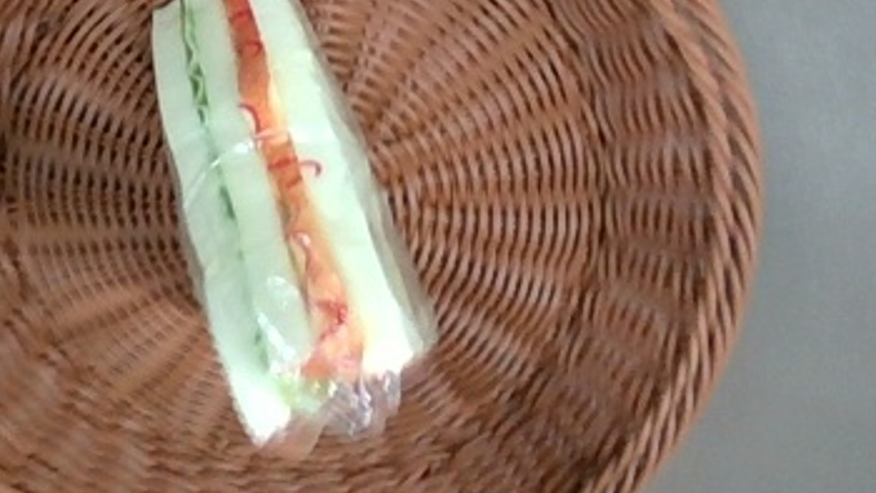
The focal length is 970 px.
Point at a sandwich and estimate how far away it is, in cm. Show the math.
Pixel: (269, 201)
Opposite edges: (186, 229), (371, 168)
Apparent size = sqrt((371 - 186)^2 + (229 - 168)^2) = 195 px
Physical size: about 5.4 cm
Distance from the camera = focal length * physical size / apparent size = 970 * 5.4 / 195 = 26.9 cm
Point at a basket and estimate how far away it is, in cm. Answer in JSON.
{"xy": [8, 11], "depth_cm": 32.3}
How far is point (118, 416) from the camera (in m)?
0.371
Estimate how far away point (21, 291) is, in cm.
36.1
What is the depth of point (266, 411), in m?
0.245
